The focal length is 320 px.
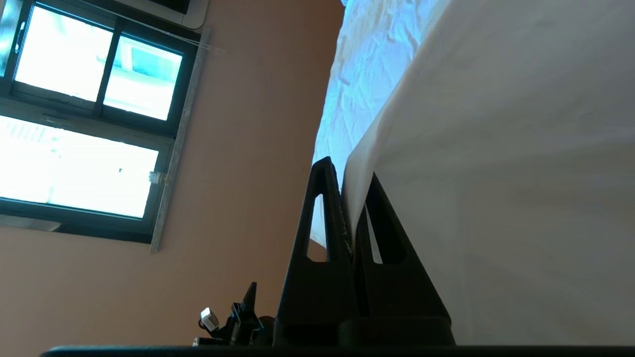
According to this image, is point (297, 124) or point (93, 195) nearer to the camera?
point (93, 195)

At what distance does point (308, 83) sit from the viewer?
2025mm

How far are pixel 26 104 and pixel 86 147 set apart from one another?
307 mm

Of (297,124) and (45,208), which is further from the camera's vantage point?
(297,124)

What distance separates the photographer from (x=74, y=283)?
1.568 meters

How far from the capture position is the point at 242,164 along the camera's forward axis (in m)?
1.870

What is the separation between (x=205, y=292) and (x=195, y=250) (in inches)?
9.81

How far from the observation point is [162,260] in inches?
67.52

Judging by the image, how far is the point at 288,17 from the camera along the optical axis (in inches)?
77.33

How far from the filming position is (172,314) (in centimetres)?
173.1

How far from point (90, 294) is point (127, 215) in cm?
42.3

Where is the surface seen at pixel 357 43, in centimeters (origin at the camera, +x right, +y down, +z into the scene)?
(13.2, -44.9, 105.1)

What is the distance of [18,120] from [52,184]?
13.21 inches

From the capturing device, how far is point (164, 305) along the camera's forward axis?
1719mm

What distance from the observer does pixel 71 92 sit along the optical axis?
5.233ft

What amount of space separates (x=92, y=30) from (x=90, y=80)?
0.255 metres

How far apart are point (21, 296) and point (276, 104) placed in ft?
5.230

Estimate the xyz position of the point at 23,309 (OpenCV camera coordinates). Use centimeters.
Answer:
(-138.6, 61.7, 149.4)

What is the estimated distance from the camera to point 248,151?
1.886 m

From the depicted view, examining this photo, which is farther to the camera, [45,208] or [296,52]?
[296,52]

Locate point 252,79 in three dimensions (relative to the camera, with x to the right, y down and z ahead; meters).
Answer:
(-0.385, -0.596, 1.893)
